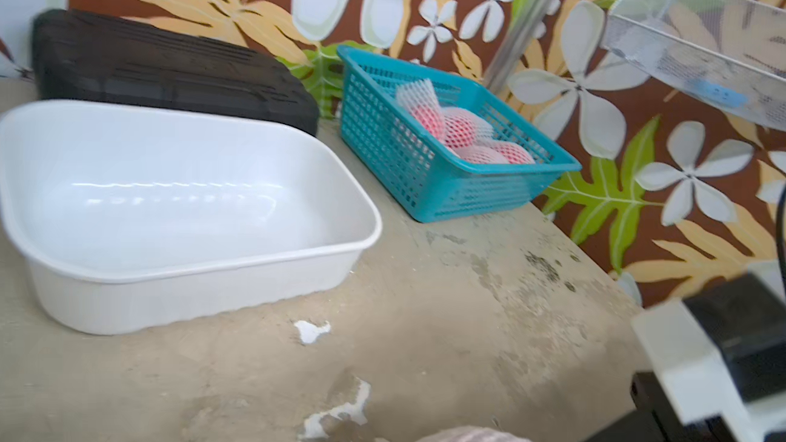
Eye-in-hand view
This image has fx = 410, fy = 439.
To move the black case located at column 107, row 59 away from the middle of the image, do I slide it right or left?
left
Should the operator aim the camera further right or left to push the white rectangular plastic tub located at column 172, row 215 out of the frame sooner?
right
